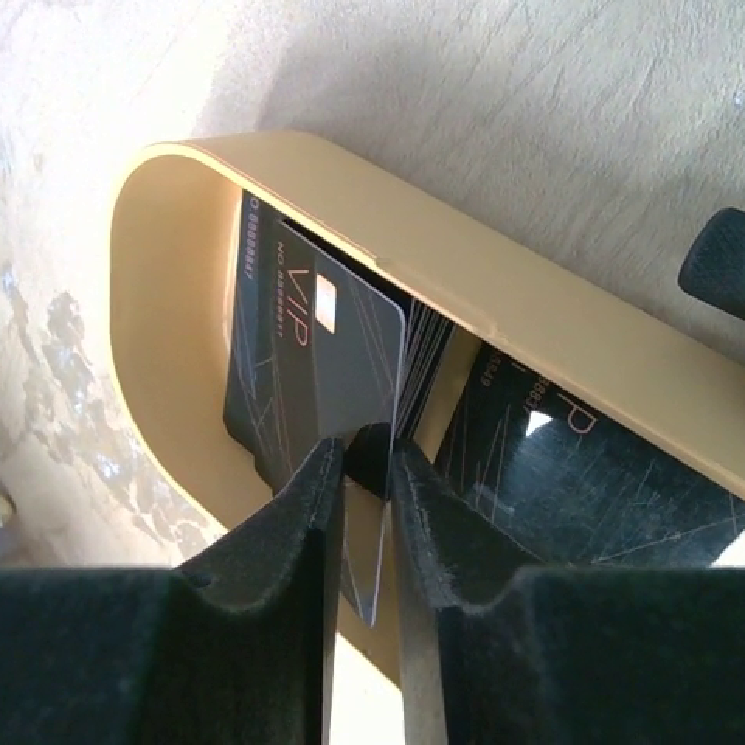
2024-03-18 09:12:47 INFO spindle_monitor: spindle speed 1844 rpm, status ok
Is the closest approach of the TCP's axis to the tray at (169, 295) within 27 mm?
no
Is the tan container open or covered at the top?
Open at the top
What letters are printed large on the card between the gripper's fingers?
The letters "VIP" are printed on it.
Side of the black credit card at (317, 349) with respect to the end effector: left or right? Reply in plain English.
I'd say left.
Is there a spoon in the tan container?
No, there is no spoon in it.
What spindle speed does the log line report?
The log line reports a spindle speed of 1844 rpm.
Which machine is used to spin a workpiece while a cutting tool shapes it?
A lathe
